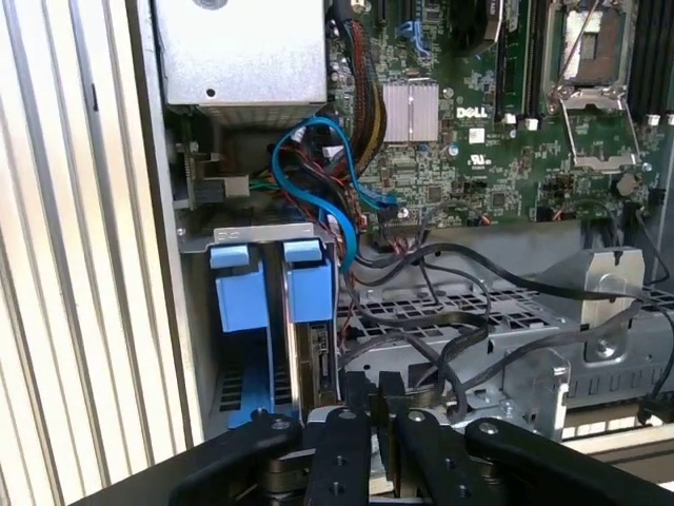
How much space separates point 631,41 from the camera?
33.6 centimetres

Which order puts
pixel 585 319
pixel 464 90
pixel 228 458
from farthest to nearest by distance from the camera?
1. pixel 464 90
2. pixel 585 319
3. pixel 228 458

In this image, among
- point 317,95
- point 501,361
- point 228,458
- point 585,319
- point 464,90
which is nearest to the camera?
point 228,458

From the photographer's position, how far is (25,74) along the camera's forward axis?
0.286 metres

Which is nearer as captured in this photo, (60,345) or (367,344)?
(367,344)

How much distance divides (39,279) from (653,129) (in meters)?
0.524

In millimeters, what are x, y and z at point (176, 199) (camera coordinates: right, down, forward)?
(-71, -26, 183)

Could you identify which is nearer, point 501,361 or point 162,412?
point 501,361

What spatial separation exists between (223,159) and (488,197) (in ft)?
0.710

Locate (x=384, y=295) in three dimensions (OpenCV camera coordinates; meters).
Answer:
(0.041, 0.033, 0.362)

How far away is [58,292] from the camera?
0.322m

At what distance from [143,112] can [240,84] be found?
3.8 centimetres

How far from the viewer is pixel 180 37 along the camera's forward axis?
0.502 feet

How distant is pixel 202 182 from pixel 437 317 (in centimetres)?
19.5

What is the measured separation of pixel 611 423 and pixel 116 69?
44.9cm

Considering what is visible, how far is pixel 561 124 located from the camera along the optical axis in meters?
0.343

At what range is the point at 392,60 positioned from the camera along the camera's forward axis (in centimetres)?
30.7

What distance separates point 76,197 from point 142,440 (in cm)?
21.4

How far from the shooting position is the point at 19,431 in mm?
341

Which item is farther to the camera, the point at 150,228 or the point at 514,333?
the point at 150,228

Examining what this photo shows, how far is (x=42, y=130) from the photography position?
0.969ft

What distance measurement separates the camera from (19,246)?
0.309 m

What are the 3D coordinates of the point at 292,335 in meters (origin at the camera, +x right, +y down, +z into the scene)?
(-0.022, 0.038, 0.203)
